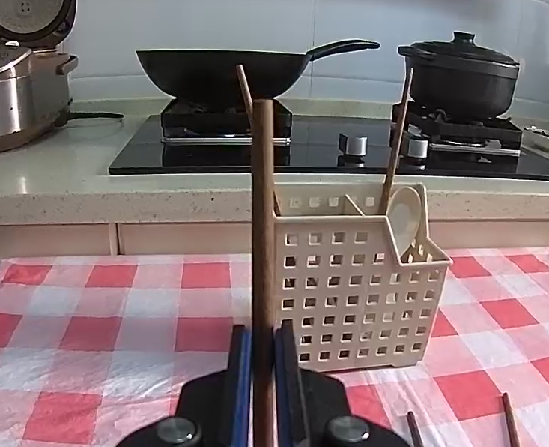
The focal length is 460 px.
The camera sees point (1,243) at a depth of 54.6 centimeters.
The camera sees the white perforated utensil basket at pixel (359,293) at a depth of 35.7 centimeters.
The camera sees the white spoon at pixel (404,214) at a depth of 41.9 centimeters.
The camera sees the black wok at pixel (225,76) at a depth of 71.2 centimeters.
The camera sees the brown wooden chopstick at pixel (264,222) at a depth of 12.5 centimeters.
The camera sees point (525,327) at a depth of 45.6 centimeters.
